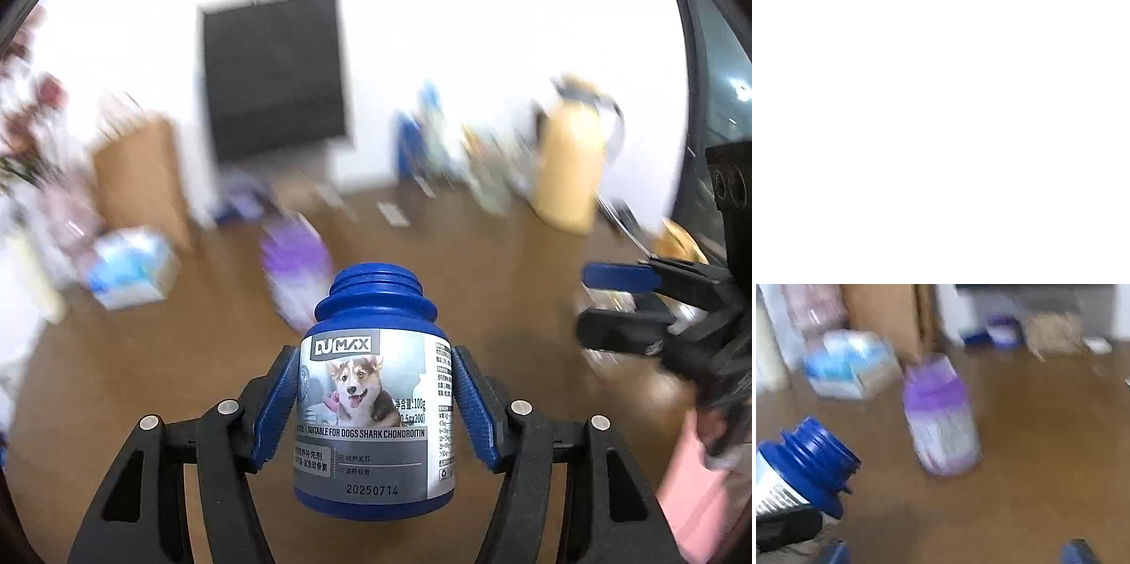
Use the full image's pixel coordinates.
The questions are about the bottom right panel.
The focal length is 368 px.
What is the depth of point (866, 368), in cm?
56.6
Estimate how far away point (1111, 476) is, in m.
0.313
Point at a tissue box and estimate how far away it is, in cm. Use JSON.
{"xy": [852, 366], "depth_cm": 54.7}
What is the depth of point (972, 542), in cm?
28.1
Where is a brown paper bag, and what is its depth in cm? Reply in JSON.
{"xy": [891, 286], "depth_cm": 62.3}
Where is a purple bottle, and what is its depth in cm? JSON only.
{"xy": [941, 422], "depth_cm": 33.5}
